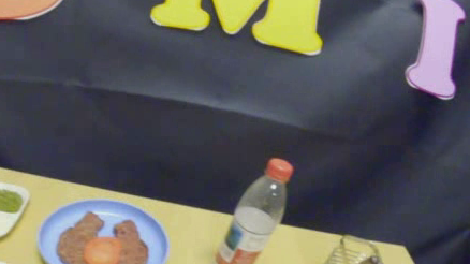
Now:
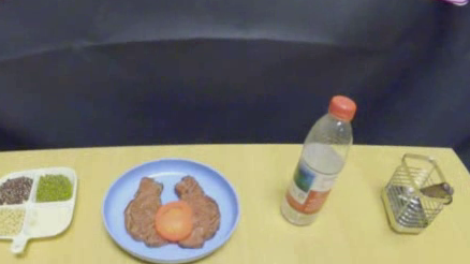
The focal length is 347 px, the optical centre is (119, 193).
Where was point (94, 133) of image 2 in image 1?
[59, 168]
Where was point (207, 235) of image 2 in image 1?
out of view
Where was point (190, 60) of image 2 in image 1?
[165, 118]
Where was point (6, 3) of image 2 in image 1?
[21, 28]
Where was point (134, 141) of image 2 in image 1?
[93, 182]
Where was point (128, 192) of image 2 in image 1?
[69, 220]
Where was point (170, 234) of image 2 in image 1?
[95, 263]
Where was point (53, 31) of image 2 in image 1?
[53, 64]
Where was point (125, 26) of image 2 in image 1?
[116, 74]
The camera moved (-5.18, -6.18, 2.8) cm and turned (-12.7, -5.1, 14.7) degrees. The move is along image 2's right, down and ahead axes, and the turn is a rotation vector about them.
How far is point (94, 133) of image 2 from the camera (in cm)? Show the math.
Same point in image 1: (59, 168)
Lens distortion: too large to triangulate
Estimated depth: about 76.8 cm
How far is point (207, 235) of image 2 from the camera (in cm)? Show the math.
Same point in image 1: out of view, so can't triangulate
Estimated depth: about 47.9 cm
